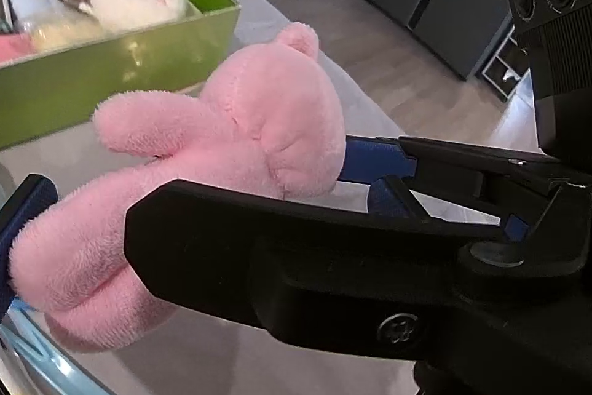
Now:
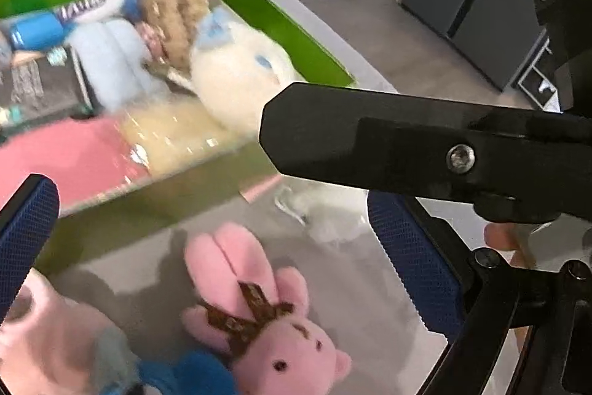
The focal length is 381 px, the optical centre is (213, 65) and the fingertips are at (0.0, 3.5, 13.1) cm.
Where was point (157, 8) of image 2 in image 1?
out of view
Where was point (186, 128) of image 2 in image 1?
[79, 33]
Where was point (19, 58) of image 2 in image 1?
out of view
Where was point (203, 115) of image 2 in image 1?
[96, 28]
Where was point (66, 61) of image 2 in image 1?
out of view
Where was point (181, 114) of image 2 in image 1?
[79, 26]
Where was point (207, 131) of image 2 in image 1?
[95, 35]
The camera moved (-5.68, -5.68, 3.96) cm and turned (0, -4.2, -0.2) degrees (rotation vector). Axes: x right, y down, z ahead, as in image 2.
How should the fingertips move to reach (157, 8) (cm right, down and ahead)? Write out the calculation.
Same point in image 1: out of view, so can't triangulate
Depth ~ 29.4 cm
Right of the camera = (x - centre x) * depth / focal length = (157 - 213) * 29.4 / 381 = -4.3 cm
Down from the camera = (y - centre y) * depth / focal length = (8 - 65) * 29.4 / 381 = -4.4 cm
Offset = (right, down, depth) - fingertips = (-4.3, -4.4, 29.4) - (0.0, 3.5, 13.1) = (-4.3, -7.9, 16.3) cm
Between the fingers? no
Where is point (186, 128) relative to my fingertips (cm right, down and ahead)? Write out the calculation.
Same point in image 1: (79, 33)
Lens distortion: small
With the camera's turn undone = (79, 33) rotated by (0, 4.2, 0.2) degrees = (110, 33)
Shift in y = 33 - 128 = -95 px
Pixels from centre = 33 - 65 = -32 px
Depth = (focal length * move down - pixels from centre * move ahead) / shift = (381 * (-5.68) - (-32) * 3.96) / (-95) = (-2164.08 - (-126.72)) / (-95) = -2037.36 / (-95) = 21.4 cm
Right of the camera = (x - centre x) * depth / focal length = (186 - 213) * 21.4 / 381 = -1.5 cm
Down from the camera = (y - centre y) * depth / focal length = (128 - 65) * 21.4 / 381 = 3.5 cm
Offset = (right, down, depth) - fingertips = (-1.5, 3.5, 21.4) - (0.0, 3.5, 13.1) = (-1.5, 0.0, 8.3) cm
Between the fingers? no
